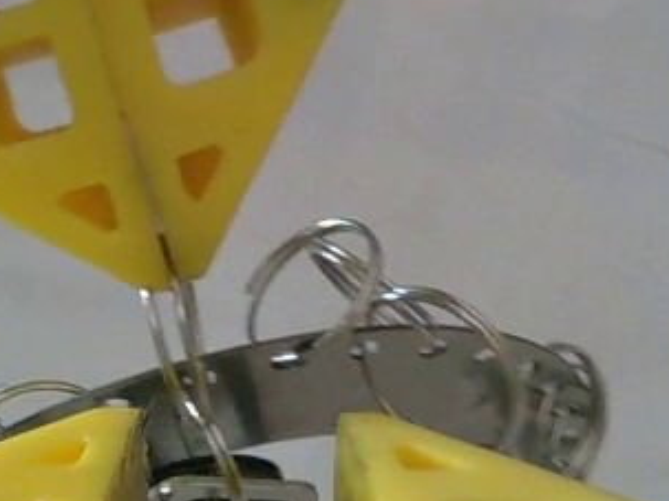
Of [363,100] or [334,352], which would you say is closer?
[334,352]

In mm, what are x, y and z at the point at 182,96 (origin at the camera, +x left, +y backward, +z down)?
(15, -84, -15)

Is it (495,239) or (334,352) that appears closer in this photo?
(334,352)

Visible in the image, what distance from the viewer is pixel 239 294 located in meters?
0.30

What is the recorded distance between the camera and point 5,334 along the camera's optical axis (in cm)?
27.0

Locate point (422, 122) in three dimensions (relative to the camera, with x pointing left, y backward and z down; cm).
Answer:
(-3.7, -37.2, -5.5)

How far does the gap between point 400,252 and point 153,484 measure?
0.716 ft

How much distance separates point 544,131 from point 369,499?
32.1 centimetres

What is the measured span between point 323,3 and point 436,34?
13.62 inches

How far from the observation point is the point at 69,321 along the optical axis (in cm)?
27.7

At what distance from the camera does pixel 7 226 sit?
297 millimetres

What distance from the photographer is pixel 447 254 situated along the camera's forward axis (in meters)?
0.32

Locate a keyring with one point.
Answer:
(411, 374)

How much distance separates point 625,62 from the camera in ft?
1.39

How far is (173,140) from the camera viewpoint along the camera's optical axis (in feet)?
0.28

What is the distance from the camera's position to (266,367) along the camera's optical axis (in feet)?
0.38

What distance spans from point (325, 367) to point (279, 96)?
0.144ft

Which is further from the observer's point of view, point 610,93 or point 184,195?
point 610,93
